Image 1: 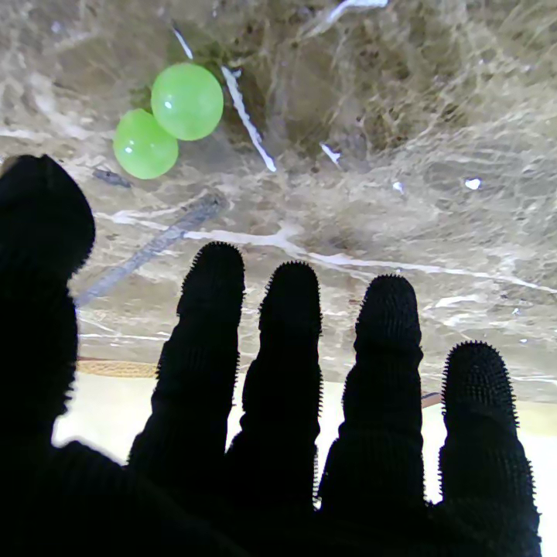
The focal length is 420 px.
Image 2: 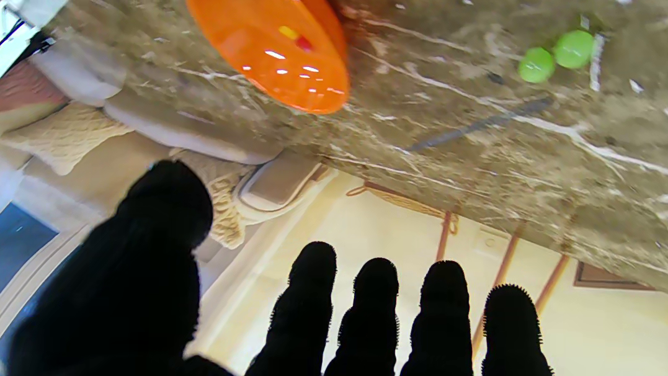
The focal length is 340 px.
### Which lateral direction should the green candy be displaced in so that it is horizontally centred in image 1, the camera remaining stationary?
Right

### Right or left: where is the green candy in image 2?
Right

